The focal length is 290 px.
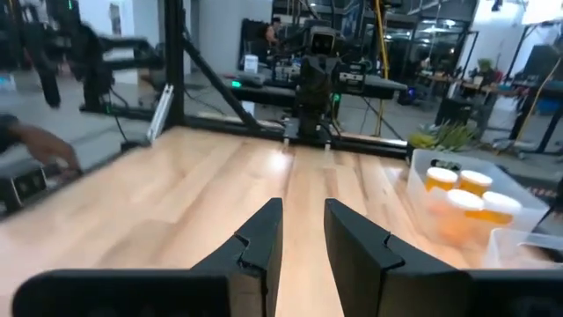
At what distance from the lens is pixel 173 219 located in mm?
385

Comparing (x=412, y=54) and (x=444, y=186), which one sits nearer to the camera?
(x=444, y=186)

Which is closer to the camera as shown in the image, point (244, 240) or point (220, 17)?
point (244, 240)

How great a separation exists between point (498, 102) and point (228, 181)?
4.908m

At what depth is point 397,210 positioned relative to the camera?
1.578ft

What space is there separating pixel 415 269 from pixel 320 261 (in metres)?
0.303

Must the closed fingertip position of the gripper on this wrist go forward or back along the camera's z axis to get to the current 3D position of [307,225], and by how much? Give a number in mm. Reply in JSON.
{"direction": "forward", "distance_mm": 301}

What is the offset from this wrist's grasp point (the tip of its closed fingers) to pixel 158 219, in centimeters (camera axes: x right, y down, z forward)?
(-17.3, 6.3, 27.2)

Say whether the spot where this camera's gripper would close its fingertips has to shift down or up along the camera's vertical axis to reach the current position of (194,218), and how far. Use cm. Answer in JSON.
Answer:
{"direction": "down", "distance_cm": 6.4}

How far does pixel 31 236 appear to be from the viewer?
0.322 metres

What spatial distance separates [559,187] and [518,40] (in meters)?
2.524

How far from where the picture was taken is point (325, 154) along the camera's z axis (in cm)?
68.8

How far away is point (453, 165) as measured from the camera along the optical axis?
54.2cm

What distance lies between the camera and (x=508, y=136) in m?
3.911

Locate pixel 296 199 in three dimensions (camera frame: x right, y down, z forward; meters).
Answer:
(0.027, 0.067, 0.476)

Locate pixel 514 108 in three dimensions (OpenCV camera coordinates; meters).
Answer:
(3.267, -0.701, 3.909)

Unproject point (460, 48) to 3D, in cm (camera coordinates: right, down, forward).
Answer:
(288.3, -175.6, 447.8)

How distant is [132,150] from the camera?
583 millimetres

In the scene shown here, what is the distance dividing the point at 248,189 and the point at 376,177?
278 millimetres

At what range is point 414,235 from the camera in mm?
418

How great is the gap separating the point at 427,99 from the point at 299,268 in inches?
207.77

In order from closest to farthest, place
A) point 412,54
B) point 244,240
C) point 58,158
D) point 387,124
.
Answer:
1. point 244,240
2. point 58,158
3. point 387,124
4. point 412,54

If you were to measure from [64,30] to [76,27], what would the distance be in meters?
0.025

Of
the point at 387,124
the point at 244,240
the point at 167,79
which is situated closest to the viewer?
the point at 244,240

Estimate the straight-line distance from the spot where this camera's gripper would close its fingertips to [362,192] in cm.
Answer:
44.6

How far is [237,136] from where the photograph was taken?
733 millimetres

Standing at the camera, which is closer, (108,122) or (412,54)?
(108,122)
